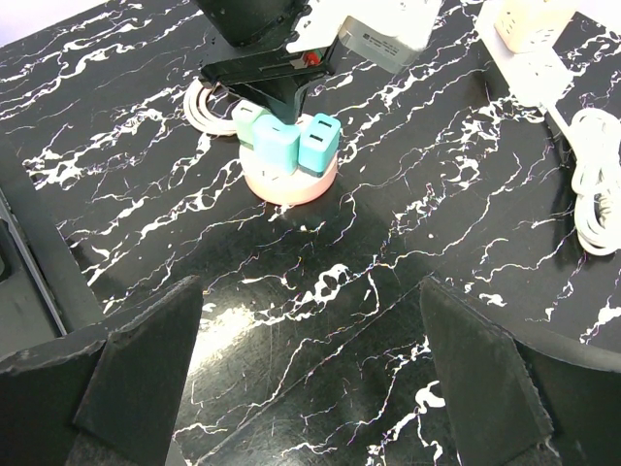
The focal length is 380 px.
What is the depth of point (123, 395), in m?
0.089
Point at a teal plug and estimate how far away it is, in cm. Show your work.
Location: (320, 138)
Edges: (307, 172), (330, 116)
Span in pixels = sqrt((330 - 307)^2 + (172 - 116)^2) = 61 px
True span ≈ 5.5 cm
Depth = focal length * true span / span in pixels = 380 * 5.5 / 61 = 34.3 cm
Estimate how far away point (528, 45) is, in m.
0.428
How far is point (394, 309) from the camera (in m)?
0.343
